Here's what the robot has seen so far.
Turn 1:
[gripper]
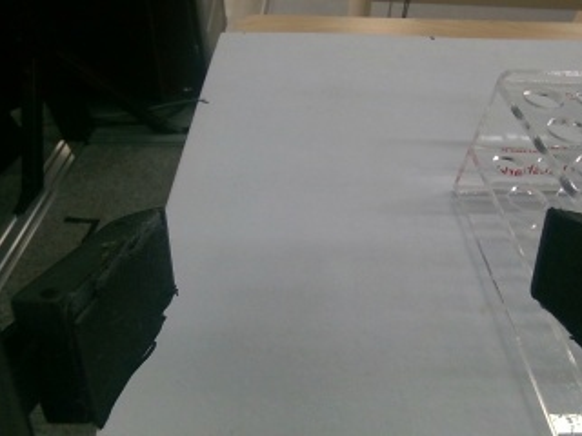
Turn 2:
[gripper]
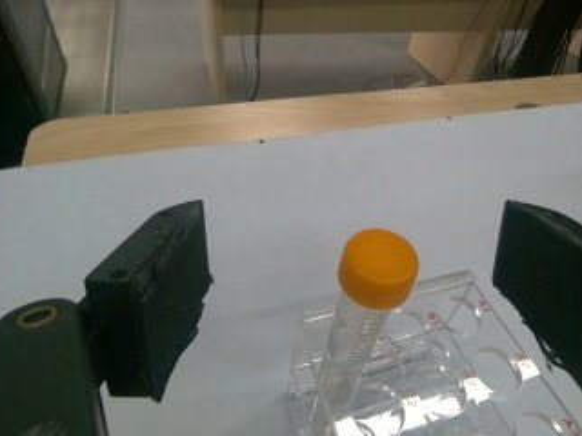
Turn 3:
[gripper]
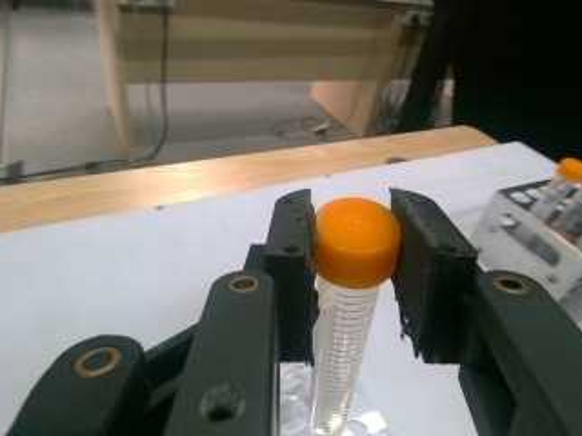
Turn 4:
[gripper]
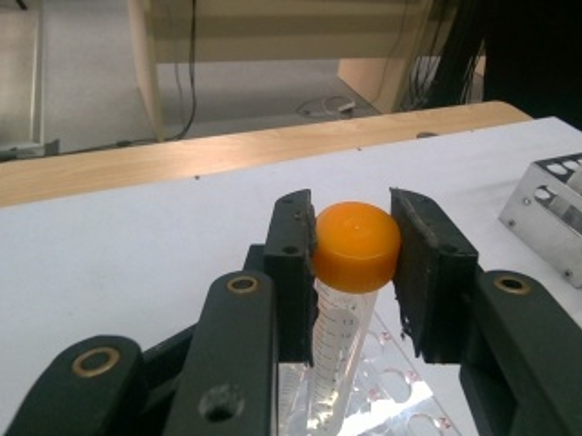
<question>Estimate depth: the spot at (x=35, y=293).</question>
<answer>28.6 centimeters</answer>
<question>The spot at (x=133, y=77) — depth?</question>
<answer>210.2 centimeters</answer>
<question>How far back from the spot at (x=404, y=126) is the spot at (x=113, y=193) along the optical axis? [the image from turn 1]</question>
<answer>91.3 centimeters</answer>
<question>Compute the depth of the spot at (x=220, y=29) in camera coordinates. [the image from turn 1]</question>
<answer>175.4 centimeters</answer>
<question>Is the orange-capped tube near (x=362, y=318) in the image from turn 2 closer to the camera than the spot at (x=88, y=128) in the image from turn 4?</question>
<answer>yes</answer>
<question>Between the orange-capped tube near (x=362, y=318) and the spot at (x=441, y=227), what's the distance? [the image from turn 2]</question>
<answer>19.7 centimeters</answer>
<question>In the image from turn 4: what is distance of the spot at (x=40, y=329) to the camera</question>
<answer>26.5 centimeters</answer>
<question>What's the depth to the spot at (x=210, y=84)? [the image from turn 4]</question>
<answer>214.3 centimeters</answer>
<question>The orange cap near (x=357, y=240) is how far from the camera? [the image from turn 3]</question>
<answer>9.4 centimeters</answer>
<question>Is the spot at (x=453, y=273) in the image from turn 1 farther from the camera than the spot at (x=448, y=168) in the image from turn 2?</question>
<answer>no</answer>
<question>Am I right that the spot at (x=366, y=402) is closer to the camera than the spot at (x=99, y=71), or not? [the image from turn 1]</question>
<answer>yes</answer>
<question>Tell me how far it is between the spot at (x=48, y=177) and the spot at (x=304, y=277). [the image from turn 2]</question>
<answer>20.6 centimeters</answer>
